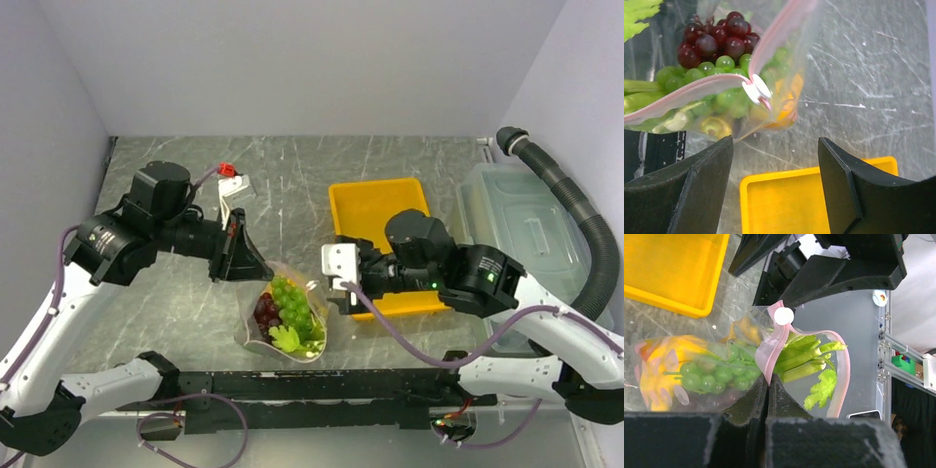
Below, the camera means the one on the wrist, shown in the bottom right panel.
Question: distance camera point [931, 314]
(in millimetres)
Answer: Its depth is about 1416 millimetres.

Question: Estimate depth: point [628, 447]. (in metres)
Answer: Around 0.031 metres.

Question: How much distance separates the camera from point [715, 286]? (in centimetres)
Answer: I'd estimate 44.8 centimetres.

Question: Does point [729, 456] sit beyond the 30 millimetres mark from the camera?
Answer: yes

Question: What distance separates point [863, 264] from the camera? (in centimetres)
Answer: It's 18.9 centimetres away.

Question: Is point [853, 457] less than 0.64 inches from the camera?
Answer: no

